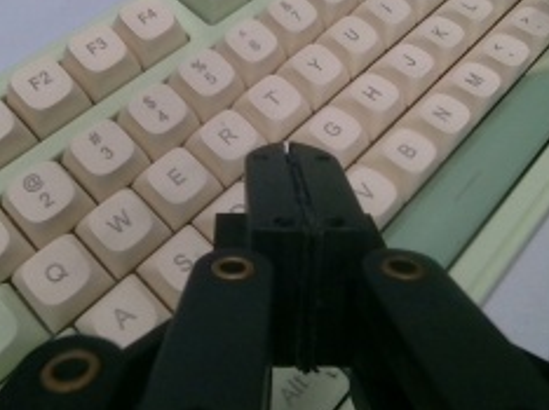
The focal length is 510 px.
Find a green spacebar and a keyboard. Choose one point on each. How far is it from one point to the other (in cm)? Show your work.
Green spacebar: at (442, 219), depth ≈ 13.4 cm
Keyboard: at (395, 33), depth ≈ 17.1 cm
Gap across the image ≈ 5.8 cm
Depth gap = 17.1 - 13.4 = 3.7 cm
Straight-line distance = √(gap across the image² + depth gap²) = √(5.8² + 3.7²) = 6.9 cm
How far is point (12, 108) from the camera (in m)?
0.144
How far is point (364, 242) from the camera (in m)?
0.075
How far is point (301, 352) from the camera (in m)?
0.077
